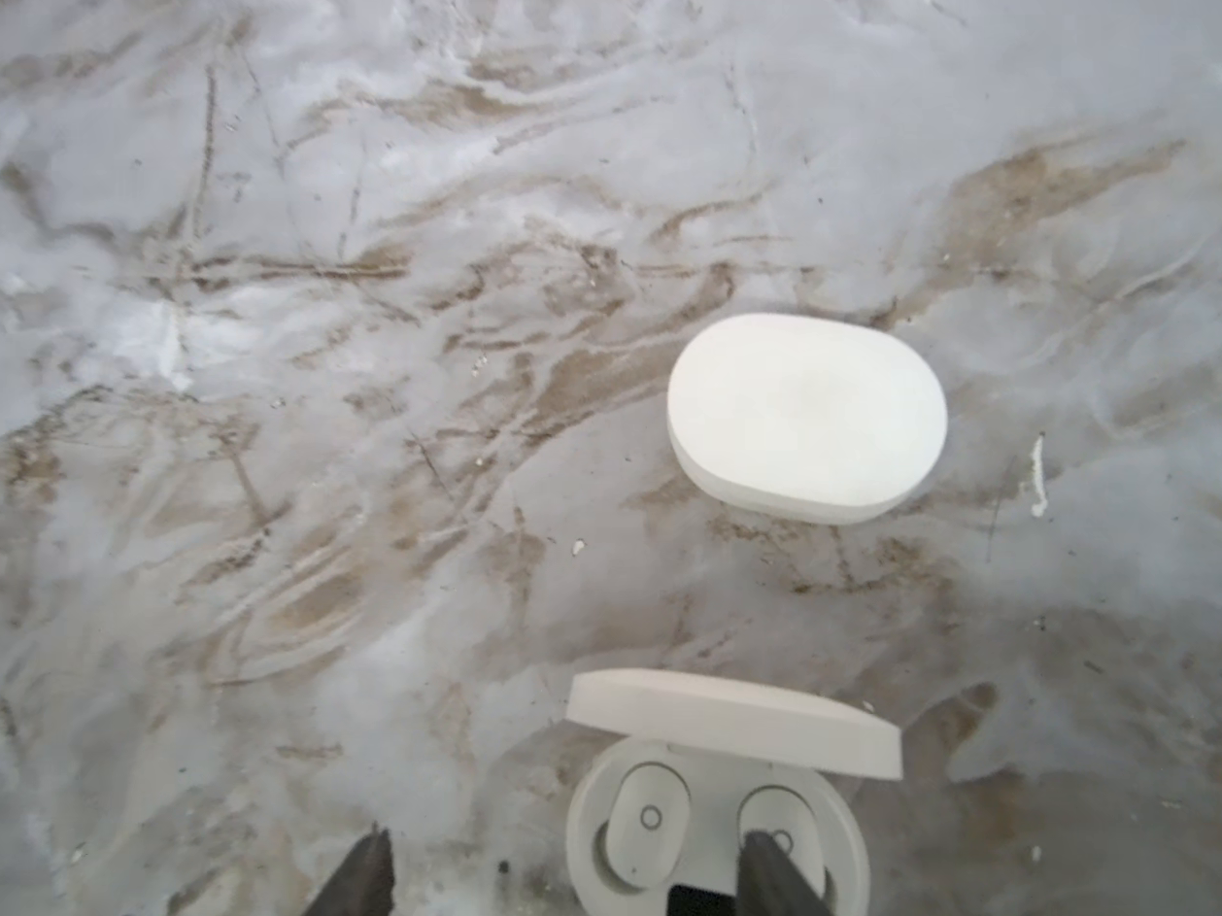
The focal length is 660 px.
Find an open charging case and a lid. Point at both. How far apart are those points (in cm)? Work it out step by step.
Open charging case: at (584, 865), depth ≈ 13.6 cm
Lid: at (739, 718), depth ≈ 10.5 cm
Difference across the image ≈ 4.5 cm
Depth difference = 13.6 - 10.5 = 3.1 cm
Straight-line distance = √(difference across the image² + depth difference²) = √(4.5² + 3.1²) = 5.5 cm
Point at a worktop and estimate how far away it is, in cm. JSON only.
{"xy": [252, 428], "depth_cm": 20.0}
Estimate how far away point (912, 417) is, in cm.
13.9
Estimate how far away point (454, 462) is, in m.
0.184
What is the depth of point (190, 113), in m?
0.240
